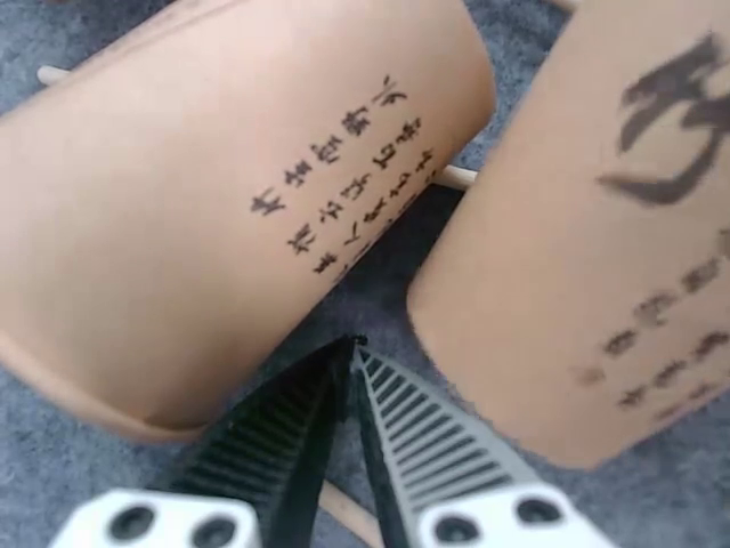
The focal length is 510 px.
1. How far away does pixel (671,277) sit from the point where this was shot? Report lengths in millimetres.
approximately 70 mm
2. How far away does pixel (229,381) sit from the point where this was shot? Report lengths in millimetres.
approximately 95 mm
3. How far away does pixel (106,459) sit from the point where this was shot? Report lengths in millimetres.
approximately 143 mm
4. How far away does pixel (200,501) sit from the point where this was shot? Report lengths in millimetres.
approximately 71 mm
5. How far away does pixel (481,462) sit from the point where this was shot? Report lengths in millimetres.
approximately 82 mm
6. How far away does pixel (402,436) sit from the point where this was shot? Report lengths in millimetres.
approximately 90 mm
